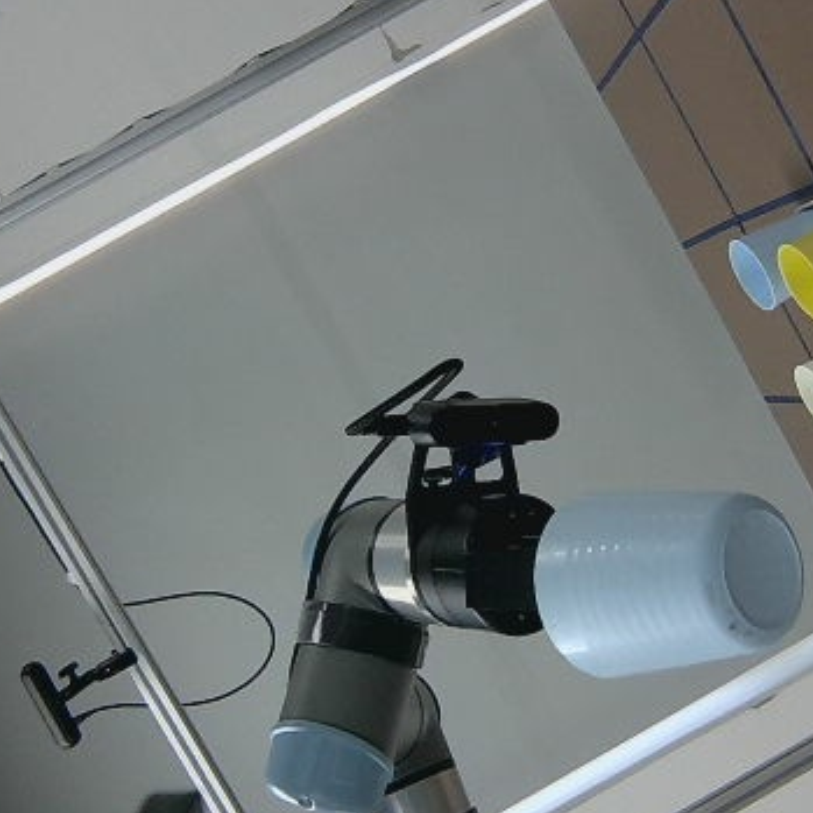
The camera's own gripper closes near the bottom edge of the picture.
The Euclidean distance from the gripper fingertips to the cup near 658,585 is 13.2 inches.
